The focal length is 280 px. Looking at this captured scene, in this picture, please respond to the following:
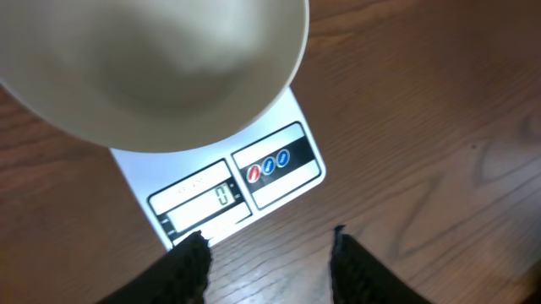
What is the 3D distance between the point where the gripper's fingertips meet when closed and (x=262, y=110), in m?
0.081

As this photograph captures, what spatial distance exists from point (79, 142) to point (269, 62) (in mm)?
165

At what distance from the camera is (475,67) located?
0.325m

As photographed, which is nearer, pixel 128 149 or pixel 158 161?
pixel 128 149

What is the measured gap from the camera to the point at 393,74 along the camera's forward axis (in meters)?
0.296

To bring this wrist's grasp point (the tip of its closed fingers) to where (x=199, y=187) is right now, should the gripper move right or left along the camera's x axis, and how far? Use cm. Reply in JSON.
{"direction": "left", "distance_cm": 5.9}

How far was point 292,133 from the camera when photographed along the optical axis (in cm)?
24.2

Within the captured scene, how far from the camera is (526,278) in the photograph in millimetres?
330

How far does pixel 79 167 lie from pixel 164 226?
0.083 meters

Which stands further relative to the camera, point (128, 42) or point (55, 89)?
point (128, 42)

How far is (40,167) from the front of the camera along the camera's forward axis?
8.28 inches

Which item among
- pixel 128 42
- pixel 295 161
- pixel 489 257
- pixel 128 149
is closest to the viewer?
pixel 128 149

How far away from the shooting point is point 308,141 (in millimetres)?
247

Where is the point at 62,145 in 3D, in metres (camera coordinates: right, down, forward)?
(-0.167, -0.005, 0.215)

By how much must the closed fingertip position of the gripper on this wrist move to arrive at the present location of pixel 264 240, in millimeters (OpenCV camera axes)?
(-7, 47, 157)

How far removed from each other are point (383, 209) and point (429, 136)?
9.9 cm

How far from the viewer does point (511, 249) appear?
1.070 feet

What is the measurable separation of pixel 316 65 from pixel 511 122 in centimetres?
26.3

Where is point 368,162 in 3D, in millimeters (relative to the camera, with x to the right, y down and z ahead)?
(99, 10, 283)

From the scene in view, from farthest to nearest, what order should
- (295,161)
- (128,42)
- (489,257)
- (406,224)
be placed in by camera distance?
1. (489,257)
2. (406,224)
3. (295,161)
4. (128,42)

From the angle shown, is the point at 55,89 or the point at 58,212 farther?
the point at 58,212

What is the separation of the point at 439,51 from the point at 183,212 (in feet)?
1.062

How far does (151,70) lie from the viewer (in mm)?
201

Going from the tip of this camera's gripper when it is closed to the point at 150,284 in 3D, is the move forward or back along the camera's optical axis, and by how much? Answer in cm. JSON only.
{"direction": "back", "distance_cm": 3.6}

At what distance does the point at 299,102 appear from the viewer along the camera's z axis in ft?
0.876

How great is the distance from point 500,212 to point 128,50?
1.389 feet

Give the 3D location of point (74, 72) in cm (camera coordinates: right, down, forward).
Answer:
(-12.6, -5.1, 17.3)
